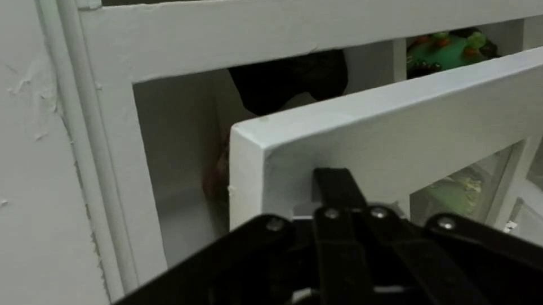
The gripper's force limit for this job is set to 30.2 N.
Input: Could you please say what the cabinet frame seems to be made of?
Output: It seems to be made of wood painted white.
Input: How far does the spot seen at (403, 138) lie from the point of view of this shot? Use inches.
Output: 8.0 in
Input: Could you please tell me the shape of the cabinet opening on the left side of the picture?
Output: The opening looks roughly rectangular, though it is seen at an angle.
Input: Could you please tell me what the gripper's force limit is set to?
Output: The gripper's force limit is set to 30.2 N.
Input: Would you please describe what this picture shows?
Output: A black gripper is in front of a white cabinet whose door, fitted with clear panes, stands partly open, with a dark item and a green patterned item visible inside.
